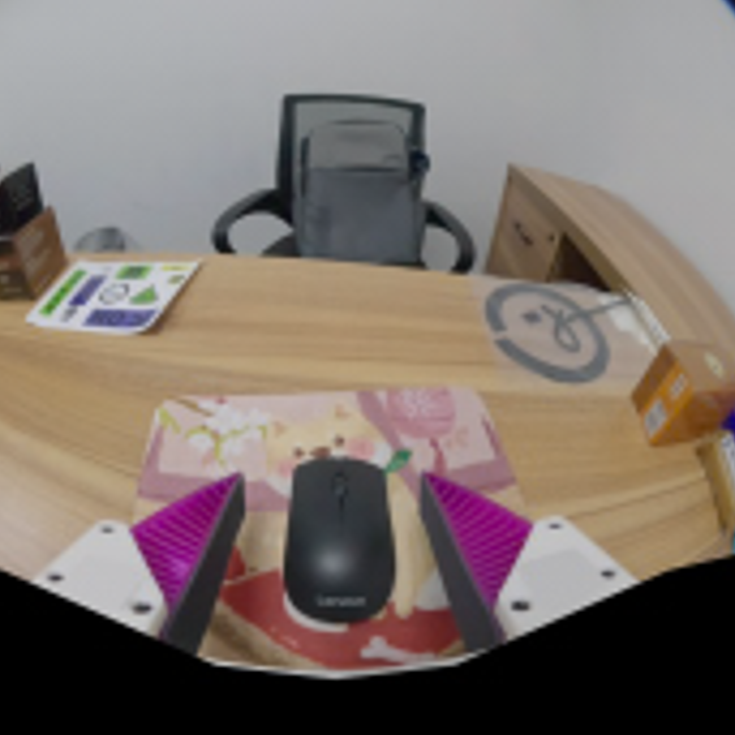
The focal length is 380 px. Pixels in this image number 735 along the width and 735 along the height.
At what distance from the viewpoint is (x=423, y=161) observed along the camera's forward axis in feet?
2.904

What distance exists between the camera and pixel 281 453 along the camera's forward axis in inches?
9.91

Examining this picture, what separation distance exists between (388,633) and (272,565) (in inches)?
3.14

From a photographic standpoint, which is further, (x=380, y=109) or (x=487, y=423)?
(x=380, y=109)

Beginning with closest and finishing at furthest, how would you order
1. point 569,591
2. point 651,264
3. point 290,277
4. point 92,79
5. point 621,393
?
point 569,591 → point 621,393 → point 290,277 → point 651,264 → point 92,79

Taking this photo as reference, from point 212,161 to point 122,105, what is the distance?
53.8cm

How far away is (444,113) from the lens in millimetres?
1197

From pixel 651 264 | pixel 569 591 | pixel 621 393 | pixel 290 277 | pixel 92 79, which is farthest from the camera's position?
pixel 92 79

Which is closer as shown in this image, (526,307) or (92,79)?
(526,307)

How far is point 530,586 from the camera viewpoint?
7.6 centimetres

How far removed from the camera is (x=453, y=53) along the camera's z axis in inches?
39.95

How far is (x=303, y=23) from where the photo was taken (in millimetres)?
918

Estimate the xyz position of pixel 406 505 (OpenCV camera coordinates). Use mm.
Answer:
(26, 90, 233)

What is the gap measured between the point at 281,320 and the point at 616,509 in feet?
1.146

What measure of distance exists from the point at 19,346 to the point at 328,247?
717mm

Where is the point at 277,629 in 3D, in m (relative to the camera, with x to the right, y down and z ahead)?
(-0.046, 0.148, 0.167)

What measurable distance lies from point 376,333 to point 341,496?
18.4 centimetres

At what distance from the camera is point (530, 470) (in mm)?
260

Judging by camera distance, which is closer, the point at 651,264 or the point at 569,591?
the point at 569,591

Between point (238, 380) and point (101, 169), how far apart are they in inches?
68.12

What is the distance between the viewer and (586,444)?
0.280 meters

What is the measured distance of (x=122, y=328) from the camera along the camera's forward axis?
31.7 cm

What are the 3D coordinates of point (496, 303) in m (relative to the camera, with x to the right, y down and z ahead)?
(0.149, -0.072, 0.411)
